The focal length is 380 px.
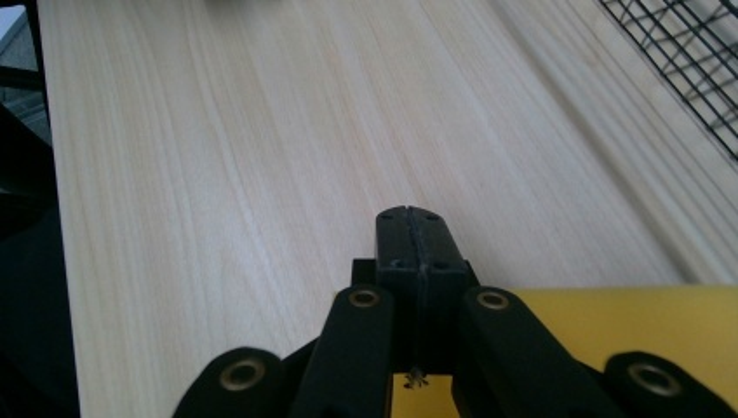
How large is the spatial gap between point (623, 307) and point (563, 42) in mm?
110

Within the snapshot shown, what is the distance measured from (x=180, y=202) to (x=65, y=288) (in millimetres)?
125

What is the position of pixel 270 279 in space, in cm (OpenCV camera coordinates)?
(-3.8, 2.7, 14.7)

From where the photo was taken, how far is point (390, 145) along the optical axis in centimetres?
15.5

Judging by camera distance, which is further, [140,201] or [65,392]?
[65,392]

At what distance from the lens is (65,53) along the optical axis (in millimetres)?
202

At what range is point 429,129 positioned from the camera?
155 mm

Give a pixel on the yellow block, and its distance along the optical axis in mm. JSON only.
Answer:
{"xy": [662, 324], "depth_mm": 101}

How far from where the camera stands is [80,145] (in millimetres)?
181

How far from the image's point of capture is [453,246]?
0.086 meters

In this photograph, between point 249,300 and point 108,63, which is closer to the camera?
point 249,300

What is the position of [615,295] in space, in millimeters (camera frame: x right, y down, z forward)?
(75, 26, 113)

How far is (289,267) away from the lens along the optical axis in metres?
0.147

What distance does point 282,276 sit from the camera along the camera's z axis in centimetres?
14.6

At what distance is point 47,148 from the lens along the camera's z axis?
0.344 metres

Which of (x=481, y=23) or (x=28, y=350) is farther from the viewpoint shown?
(x=28, y=350)

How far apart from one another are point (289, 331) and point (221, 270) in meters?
0.038

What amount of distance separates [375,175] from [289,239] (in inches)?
1.68
